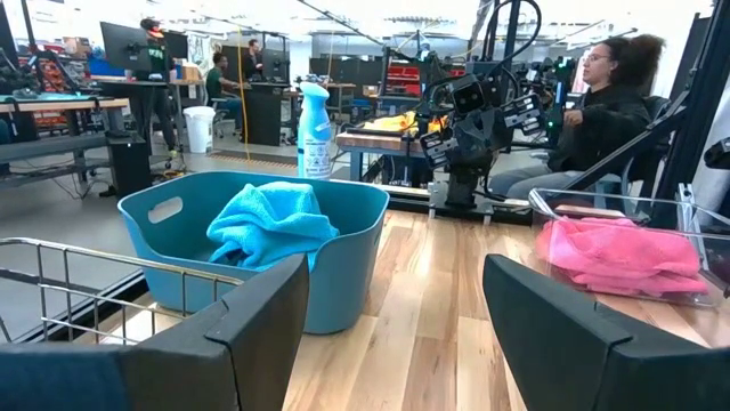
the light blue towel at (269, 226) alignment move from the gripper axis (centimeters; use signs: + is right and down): -11.5, 9.7
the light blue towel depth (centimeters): 39.5
